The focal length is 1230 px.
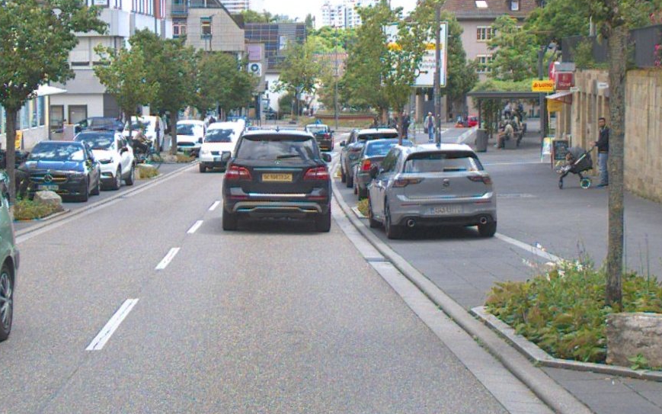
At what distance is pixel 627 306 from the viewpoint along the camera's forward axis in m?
10.2

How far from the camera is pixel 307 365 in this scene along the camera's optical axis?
8.63 meters

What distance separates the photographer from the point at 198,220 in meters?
23.9

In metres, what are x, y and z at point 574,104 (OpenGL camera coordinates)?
(8.34, 3.36, -42.42)

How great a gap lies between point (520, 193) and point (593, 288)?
1997 cm

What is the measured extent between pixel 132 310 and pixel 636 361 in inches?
189

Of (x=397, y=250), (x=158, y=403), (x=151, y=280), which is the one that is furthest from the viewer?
(x=397, y=250)

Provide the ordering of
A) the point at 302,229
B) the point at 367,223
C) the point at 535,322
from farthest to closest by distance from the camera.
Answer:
the point at 367,223, the point at 302,229, the point at 535,322

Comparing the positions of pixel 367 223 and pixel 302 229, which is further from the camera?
pixel 367 223

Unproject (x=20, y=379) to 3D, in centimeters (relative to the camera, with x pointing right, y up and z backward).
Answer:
(-202, -107, -800)

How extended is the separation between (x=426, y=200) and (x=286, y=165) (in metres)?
2.91

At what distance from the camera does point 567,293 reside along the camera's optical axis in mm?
10038

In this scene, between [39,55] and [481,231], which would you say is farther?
[39,55]

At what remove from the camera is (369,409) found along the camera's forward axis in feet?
23.7

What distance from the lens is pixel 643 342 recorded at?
8.33 meters

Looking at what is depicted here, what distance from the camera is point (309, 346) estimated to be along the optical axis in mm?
9456

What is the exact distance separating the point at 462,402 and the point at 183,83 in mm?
50457

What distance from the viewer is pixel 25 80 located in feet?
82.5

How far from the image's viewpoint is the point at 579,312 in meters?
9.22

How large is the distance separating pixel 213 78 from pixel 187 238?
4650cm

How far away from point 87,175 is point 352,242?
43.2ft

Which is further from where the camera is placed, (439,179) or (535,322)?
(439,179)

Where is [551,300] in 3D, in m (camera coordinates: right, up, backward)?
(1.75, -0.71, -9.90)
